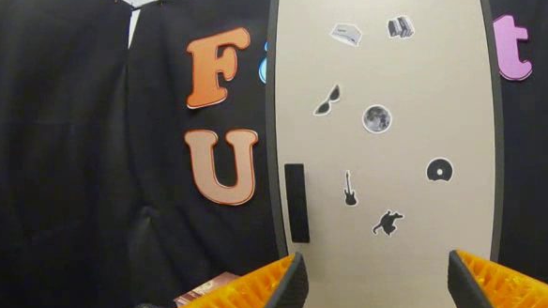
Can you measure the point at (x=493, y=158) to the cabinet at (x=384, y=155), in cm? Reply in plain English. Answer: In the real scene, the point at (x=493, y=158) and the cabinet at (x=384, y=155) are separated by 17.5cm, point to point.
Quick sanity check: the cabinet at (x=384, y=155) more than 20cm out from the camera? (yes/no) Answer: Yes.
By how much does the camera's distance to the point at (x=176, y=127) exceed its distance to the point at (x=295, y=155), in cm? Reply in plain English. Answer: Taking the point at (x=295, y=155) as the reference, the point at (x=176, y=127) is farther away by 67.6cm.
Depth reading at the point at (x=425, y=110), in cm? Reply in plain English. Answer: The point at (x=425, y=110) has a depth from the camera of 41.1cm.
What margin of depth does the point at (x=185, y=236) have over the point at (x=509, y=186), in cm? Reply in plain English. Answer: The depth of the point at (x=185, y=236) exceeds that of the point at (x=509, y=186) by 34.7cm.
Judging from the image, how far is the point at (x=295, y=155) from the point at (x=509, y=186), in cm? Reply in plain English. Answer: The straight-line distance between the point at (x=295, y=155) and the point at (x=509, y=186) is 83.9cm.
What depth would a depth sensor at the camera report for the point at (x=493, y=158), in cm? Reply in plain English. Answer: The depth of the point at (x=493, y=158) is 38.2cm.
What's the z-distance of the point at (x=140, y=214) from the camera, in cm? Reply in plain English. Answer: The scene depth at the point at (x=140, y=214) is 111.7cm.
